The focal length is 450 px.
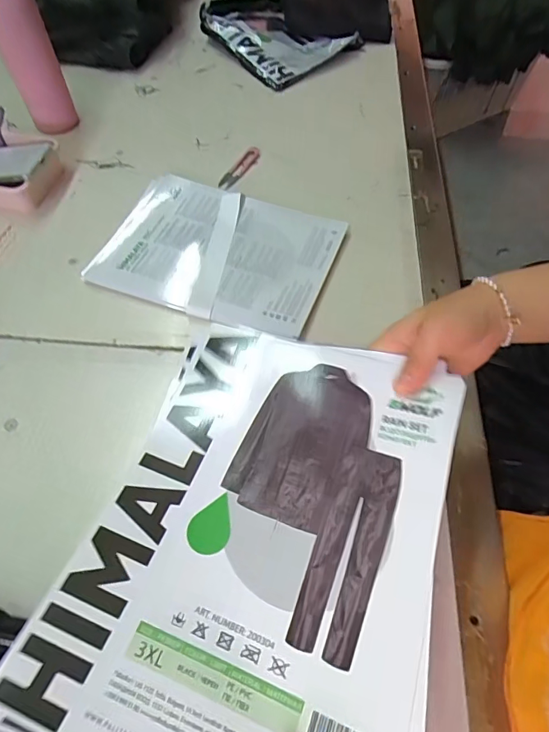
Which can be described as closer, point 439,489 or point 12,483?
point 439,489

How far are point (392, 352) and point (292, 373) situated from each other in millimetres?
79

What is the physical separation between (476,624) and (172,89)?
907mm

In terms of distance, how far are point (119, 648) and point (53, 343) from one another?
378 millimetres

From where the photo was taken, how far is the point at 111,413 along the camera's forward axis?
0.489 meters

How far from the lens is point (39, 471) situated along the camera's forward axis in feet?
1.519

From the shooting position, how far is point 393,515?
29.3 cm

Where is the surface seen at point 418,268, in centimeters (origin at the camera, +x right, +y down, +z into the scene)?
(19.2, -13.0, 59.6)

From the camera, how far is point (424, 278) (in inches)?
23.23

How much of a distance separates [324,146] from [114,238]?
36.9cm

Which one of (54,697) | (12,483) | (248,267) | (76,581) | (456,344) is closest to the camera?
(54,697)

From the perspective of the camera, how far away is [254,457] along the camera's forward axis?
0.325 metres

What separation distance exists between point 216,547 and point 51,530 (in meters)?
0.226

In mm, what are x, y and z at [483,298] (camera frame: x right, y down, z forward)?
(154, -50, 330)

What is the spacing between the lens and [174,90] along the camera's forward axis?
0.804 metres

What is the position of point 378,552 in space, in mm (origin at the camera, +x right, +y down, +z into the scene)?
(66, 118, 284)

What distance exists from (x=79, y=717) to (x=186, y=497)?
0.128 metres

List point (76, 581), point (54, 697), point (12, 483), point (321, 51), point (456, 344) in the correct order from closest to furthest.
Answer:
point (54, 697), point (76, 581), point (456, 344), point (12, 483), point (321, 51)

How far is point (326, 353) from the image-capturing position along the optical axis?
0.356m

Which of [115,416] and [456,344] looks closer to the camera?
[456,344]

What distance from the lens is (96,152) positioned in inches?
28.15

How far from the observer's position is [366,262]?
0.608 meters

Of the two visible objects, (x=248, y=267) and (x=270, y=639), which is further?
(x=248, y=267)
